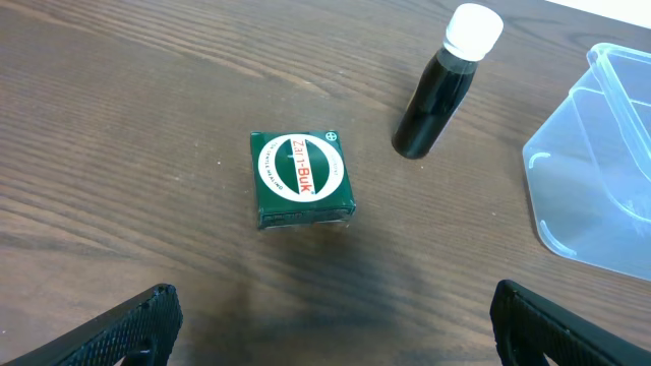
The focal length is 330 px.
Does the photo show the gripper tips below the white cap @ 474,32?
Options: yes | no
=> yes
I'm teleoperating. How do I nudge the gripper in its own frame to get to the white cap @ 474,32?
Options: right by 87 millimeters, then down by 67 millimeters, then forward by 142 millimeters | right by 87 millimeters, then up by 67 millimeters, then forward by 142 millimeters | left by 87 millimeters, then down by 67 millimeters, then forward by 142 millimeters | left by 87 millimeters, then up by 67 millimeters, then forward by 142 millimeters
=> right by 87 millimeters, then up by 67 millimeters, then forward by 142 millimeters
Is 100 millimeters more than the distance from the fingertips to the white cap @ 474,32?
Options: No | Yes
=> No
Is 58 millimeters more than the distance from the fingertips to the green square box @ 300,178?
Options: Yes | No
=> No
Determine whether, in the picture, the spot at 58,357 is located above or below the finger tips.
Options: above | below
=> below
